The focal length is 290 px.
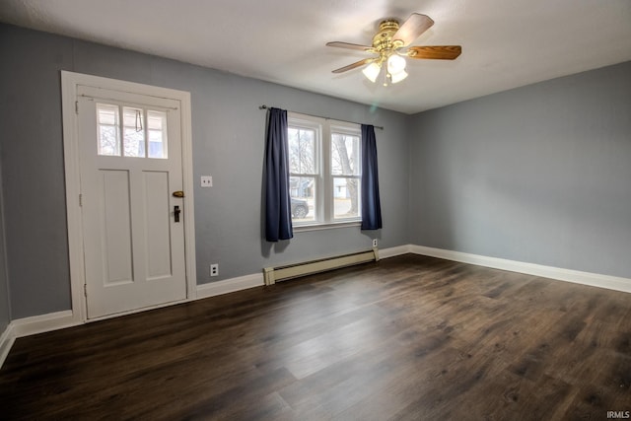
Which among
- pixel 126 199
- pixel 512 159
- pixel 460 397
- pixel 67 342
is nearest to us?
pixel 460 397

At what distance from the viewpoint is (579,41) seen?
2.68 m

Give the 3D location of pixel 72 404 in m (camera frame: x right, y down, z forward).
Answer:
(-1.34, 1.07, 1.57)

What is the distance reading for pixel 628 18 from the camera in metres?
2.30

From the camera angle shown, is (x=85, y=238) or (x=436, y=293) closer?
(x=85, y=238)

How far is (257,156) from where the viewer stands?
353 centimetres

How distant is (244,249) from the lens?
3.45m

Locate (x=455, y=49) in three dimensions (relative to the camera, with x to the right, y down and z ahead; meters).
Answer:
(1.08, -1.25, 2.22)

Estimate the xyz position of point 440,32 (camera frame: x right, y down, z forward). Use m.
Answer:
(1.07, -1.53, 2.46)

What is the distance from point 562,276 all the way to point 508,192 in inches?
49.2

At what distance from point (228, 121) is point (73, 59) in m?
1.40

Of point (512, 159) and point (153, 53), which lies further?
point (512, 159)

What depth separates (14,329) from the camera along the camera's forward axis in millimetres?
2275

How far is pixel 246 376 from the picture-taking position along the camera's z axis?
1.80 m

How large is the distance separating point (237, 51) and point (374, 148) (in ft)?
8.53

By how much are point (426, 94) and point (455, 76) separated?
0.66 metres

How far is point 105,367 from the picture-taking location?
1916mm

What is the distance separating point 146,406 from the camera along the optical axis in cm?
155

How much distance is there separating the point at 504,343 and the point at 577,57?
3.07 meters

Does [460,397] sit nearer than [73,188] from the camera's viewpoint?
Yes

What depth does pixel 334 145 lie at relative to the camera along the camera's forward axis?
14.4ft

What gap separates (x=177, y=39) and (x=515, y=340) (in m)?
3.77

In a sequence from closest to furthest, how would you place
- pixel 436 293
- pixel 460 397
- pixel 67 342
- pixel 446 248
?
pixel 460 397 < pixel 67 342 < pixel 436 293 < pixel 446 248
